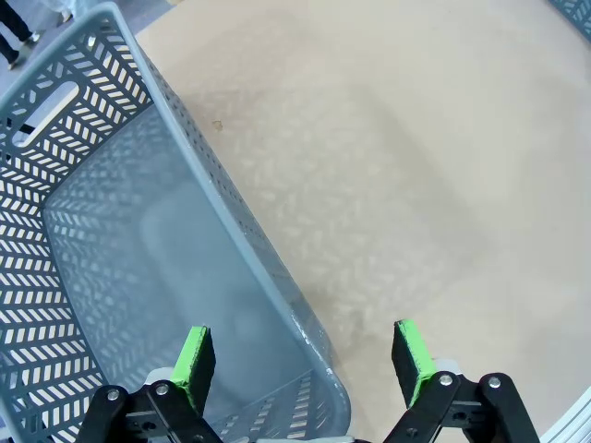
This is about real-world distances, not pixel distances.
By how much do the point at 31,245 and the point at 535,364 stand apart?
0.474 meters

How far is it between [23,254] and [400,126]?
1.187 feet

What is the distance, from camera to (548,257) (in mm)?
221

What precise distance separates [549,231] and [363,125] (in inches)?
7.30

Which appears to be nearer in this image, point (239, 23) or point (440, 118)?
point (440, 118)

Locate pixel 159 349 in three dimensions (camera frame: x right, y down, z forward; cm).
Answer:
(-11.3, 10.6, 25.0)

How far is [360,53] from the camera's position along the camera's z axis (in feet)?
0.899

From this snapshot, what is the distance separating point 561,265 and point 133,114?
0.415m

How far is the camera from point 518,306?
0.718 ft

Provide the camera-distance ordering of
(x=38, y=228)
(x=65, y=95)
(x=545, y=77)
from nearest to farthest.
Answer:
(x=65, y=95), (x=545, y=77), (x=38, y=228)

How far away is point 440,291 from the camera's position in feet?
0.760

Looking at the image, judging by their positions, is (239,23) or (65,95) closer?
(65,95)

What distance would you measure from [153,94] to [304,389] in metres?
0.199

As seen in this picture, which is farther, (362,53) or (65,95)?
(362,53)

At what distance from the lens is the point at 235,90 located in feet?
0.935

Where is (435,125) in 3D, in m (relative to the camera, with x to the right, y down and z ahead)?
(0.118, -0.081, 0.253)

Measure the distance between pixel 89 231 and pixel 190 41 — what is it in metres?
0.219

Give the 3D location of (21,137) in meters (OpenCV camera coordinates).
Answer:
(-0.242, -0.075, 0.218)

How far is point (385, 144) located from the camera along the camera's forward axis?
0.257 metres

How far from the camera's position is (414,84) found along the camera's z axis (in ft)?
0.859

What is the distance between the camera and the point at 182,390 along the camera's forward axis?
92mm

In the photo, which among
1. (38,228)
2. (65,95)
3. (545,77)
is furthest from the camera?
(38,228)

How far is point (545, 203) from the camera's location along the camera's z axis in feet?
0.748
